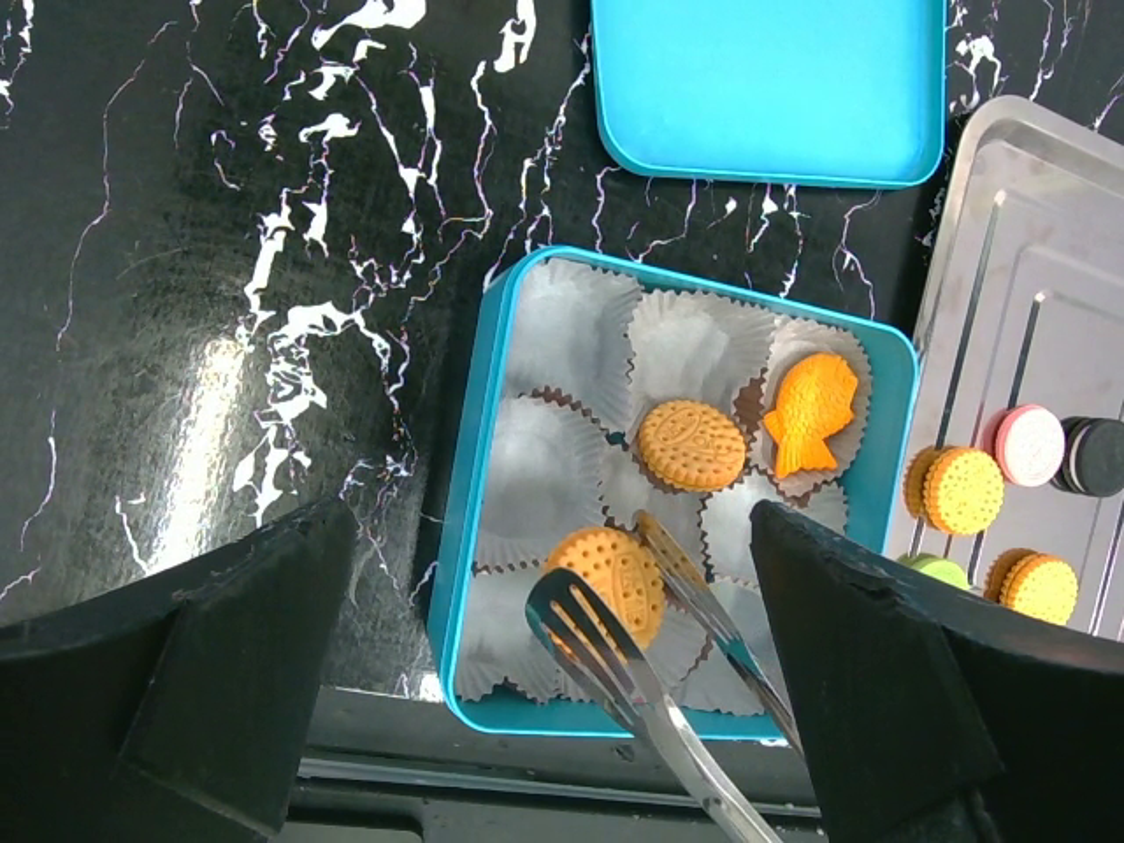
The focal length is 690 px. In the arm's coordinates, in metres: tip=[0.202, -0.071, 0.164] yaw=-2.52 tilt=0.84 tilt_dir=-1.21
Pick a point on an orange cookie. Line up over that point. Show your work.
Orange cookie: at (692, 446)
Where the gripper would land: (477, 463)
Gap right in the image ≈ 0.097 m
Gap up in the image ≈ 0.003 m
Image right, in the arm's axes = (cos(yaw), sin(yaw)) = (cos(-2.52), sin(-2.52)) = (-0.813, -0.582)
Image up, in the arm's axes = (-sin(yaw), cos(yaw)) = (0.582, -0.813)
Move = gap right × image right + gap up × image up = 0.097 × (-0.813, -0.582) + 0.003 × (0.582, -0.813) = (-0.077, -0.059) m
Goal = tip + move = (0.202, -0.071) + (-0.077, -0.059) = (0.125, -0.130) m
Length of the move = √((-0.077)² + (-0.059)²) = 0.097 m
Lined up before moving (within 0.02 m)? 0.097 ≥ 0.02, so no
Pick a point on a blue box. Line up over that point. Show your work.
Blue box: at (501, 712)
Where the gripper would land: (477, 463)
Gap right in the image ≈ 0.012 m
Gap up in the image ≈ -0.100 m
Image right, in the arm's axes = (cos(yaw), sin(yaw)) = (cos(-2.52), sin(-2.52)) = (-0.813, -0.582)
Image up, in the arm's axes = (-sin(yaw), cos(yaw)) = (0.582, -0.813)
Move = gap right × image right + gap up × image up = 0.012 × (-0.813, -0.582) + (-0.100) × (0.582, -0.813) = (-0.068, 0.074) m
Goal = tip + move = (0.202, -0.071) + (-0.068, 0.074) = (0.134, 0.003) m
Length of the move = √((-0.068)² + 0.074²) = 0.100 m
Lined up before moving (within 0.02 m)? 0.100 ≥ 0.02, so no
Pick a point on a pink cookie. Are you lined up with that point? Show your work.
Pink cookie: at (1028, 438)
Where the gripper would land: (477, 463)
Gap right in the image ≈ 0.316 m
Gap up in the image ≈ 0.004 m
Image right, in the arm's axes = (cos(yaw), sin(yaw)) = (cos(-2.52), sin(-2.52)) = (-0.813, -0.582)
Image up, in the arm's axes = (-sin(yaw), cos(yaw)) = (0.582, -0.813)
Move = gap right × image right + gap up × image up = 0.316 × (-0.813, -0.582) + 0.004 × (0.582, -0.813) = (-0.255, -0.187) m
Goal = tip + move = (0.202, -0.071) + (-0.255, -0.187) = (-0.053, -0.258) m
Length of the move = √((-0.255)² + (-0.187)²) = 0.316 m
Lined up (within 0.02 m)? 0.316 ≥ 0.02, so no
